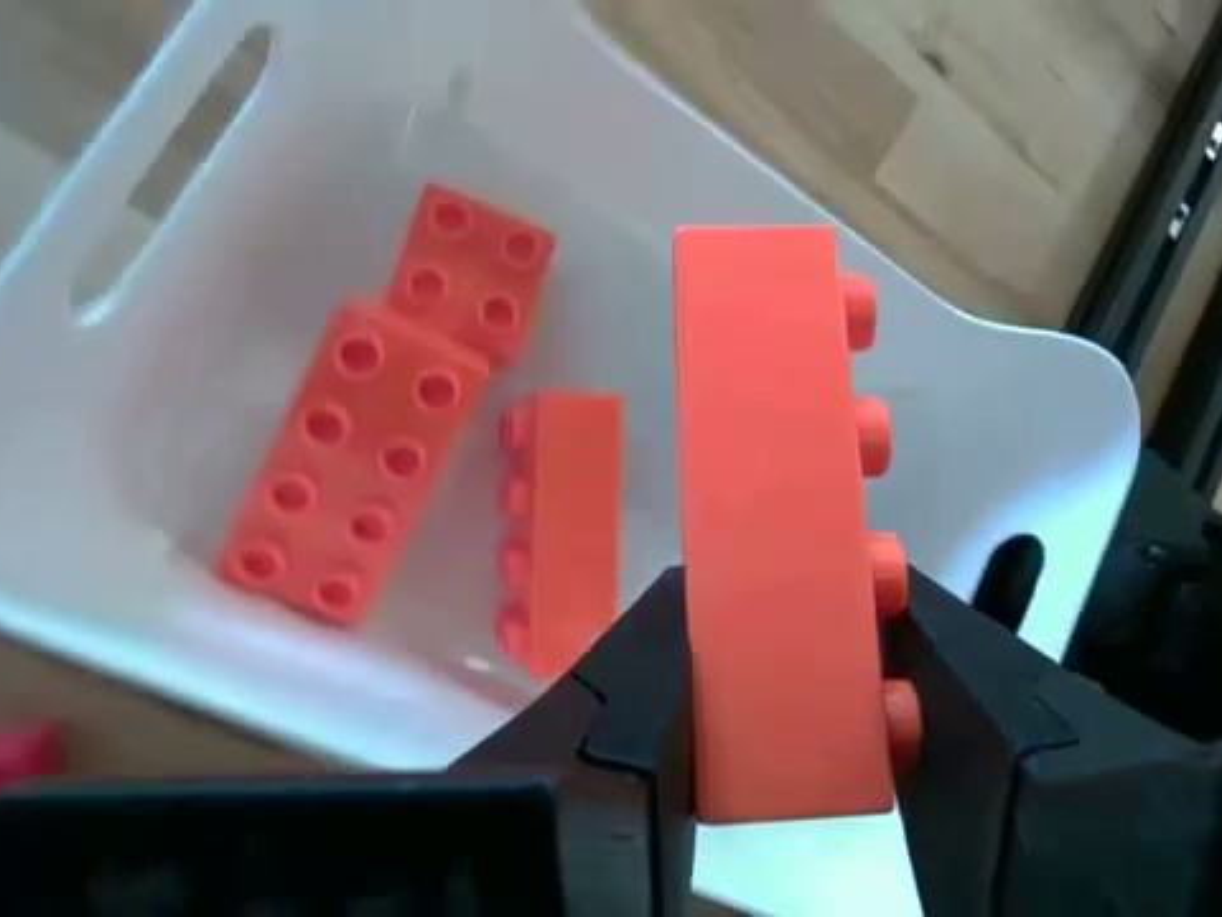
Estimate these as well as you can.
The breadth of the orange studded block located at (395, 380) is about 3 centimetres.
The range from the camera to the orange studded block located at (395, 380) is 17 centimetres.
